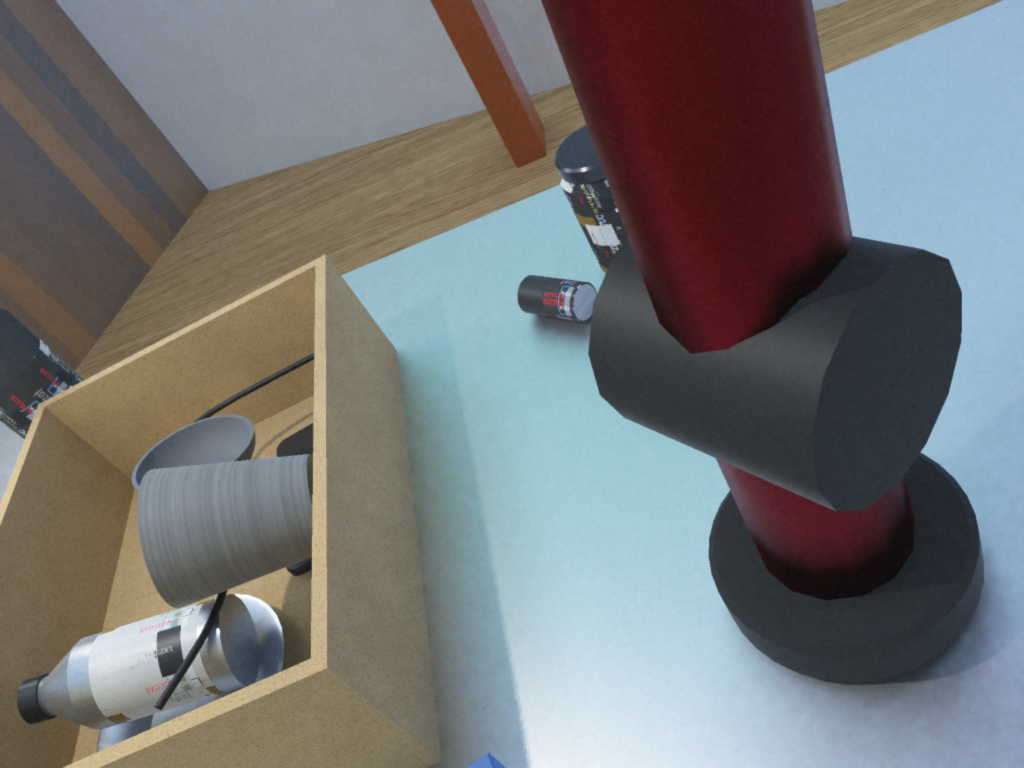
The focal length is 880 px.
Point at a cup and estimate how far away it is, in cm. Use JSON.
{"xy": [224, 524], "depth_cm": 52.7}
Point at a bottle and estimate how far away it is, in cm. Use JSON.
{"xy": [145, 666], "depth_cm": 56.1}
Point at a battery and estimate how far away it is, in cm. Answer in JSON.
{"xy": [556, 297], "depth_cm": 71.4}
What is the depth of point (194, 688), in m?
0.565
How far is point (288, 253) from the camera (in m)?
3.140
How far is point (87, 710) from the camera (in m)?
0.564
